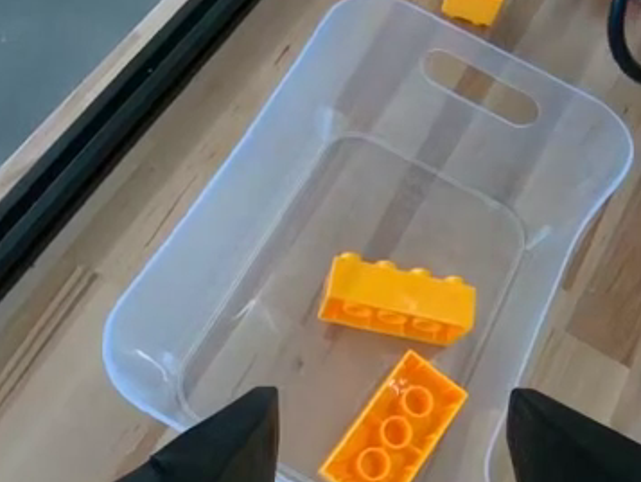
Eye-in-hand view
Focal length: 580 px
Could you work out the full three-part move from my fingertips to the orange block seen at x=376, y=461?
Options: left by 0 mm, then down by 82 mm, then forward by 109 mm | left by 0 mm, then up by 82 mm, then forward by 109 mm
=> left by 0 mm, then down by 82 mm, then forward by 109 mm
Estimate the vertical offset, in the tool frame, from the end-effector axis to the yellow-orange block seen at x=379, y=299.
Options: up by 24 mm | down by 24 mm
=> down by 24 mm
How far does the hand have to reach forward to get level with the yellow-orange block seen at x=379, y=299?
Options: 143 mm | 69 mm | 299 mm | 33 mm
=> 143 mm
